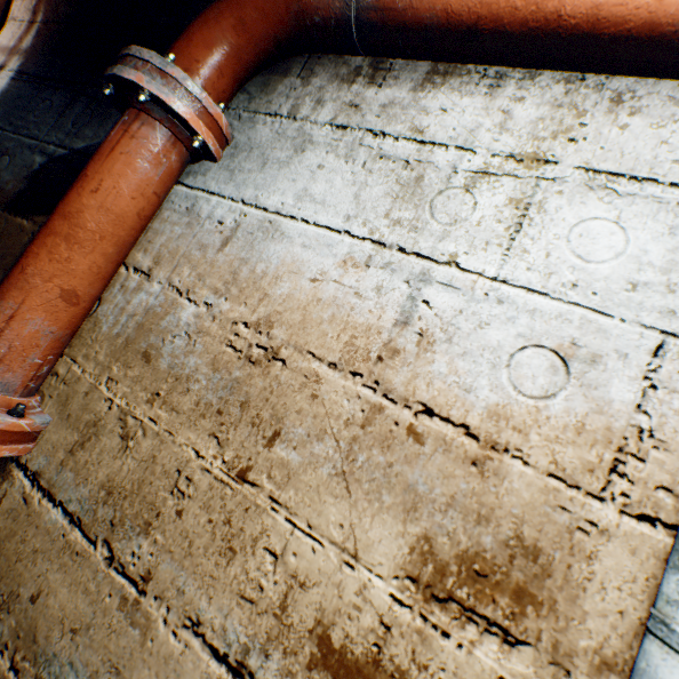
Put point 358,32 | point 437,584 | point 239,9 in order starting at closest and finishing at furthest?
point 437,584 → point 358,32 → point 239,9

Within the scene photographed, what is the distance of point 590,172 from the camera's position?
33.1 inches

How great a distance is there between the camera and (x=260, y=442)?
0.87 metres

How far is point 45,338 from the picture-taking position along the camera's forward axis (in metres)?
1.04

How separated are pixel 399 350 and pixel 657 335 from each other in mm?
496

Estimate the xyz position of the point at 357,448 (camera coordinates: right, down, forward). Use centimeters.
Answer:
(4, 24, 80)

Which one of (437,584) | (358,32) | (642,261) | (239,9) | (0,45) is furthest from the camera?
(0,45)

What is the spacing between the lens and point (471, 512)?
697mm

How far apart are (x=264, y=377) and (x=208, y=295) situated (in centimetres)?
33

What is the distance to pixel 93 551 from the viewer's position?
91 cm

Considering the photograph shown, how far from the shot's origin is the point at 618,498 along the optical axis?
0.64 m

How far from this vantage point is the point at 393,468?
2.50 ft

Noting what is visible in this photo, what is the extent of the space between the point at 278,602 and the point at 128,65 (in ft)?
4.67

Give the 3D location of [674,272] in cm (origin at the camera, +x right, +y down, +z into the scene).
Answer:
(67, -13, 72)

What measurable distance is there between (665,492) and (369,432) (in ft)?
1.73

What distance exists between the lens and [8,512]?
3.36 ft

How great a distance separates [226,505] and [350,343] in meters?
0.47

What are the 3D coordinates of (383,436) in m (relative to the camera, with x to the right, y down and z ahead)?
(0.09, 0.21, 0.79)

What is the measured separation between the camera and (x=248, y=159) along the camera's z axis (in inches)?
47.0

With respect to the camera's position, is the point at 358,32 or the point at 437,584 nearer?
the point at 437,584

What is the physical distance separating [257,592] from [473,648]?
42 centimetres

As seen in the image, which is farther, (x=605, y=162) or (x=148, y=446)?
(x=148, y=446)
